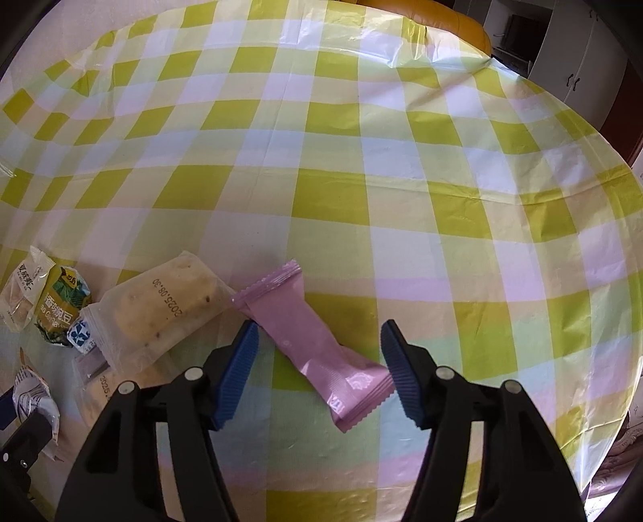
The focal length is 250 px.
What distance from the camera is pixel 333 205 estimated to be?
177 millimetres

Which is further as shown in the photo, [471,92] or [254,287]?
[471,92]

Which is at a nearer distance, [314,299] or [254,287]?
[254,287]

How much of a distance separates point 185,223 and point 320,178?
108 millimetres

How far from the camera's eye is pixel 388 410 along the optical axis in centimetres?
10.9

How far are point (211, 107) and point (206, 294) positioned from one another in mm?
234

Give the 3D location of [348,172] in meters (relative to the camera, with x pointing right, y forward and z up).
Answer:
(0.024, 0.196, 0.077)

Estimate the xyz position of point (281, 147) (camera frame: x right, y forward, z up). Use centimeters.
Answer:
(-3.5, 20.4, 10.6)

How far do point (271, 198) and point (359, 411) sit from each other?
0.484 feet

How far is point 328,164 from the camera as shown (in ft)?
0.651

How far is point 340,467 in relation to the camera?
3.58 inches

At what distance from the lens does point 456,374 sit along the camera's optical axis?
0.070 m

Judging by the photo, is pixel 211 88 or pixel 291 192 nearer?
pixel 291 192

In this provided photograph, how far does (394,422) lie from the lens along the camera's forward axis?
106 millimetres

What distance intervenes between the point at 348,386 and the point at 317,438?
0.036m

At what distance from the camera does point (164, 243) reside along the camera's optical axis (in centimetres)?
14.4

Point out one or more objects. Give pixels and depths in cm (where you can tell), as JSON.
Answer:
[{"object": "pink wrapped bar", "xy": [316, 341], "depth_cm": 10.3}, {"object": "clear cake packet", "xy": [161, 308]}]

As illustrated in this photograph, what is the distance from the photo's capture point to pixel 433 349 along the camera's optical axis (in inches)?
5.10
